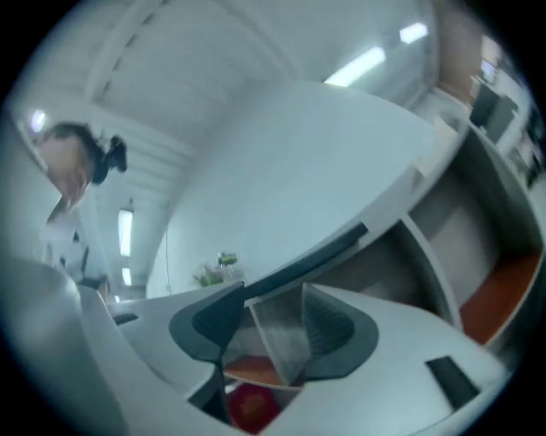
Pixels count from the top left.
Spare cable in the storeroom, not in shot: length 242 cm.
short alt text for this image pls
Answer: Fisheye gripper view of open shelving
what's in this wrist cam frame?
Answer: A fisheye view of a two-fingered gripper in front of pale shelving with open compartments, with a dark-haired person at the left and strip lights overhead.
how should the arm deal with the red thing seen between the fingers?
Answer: Approach slowly and close gently, since it's partly hidden and its material isn't clear.
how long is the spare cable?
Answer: The spare cable is 242 cm long.
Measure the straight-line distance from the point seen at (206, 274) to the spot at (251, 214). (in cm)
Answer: about 28.4 centimeters
